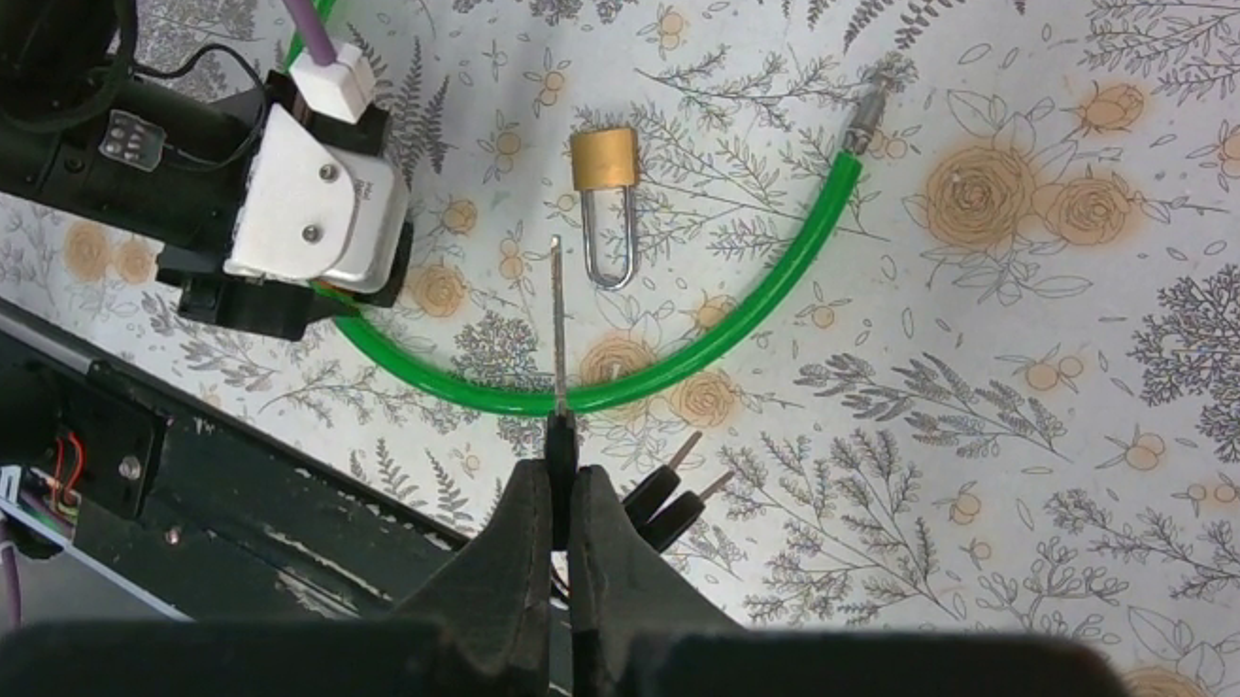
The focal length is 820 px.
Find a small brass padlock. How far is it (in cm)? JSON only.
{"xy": [604, 150], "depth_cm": 37.3}
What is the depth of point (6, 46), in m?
0.230
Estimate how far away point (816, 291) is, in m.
0.358
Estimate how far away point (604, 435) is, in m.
0.397
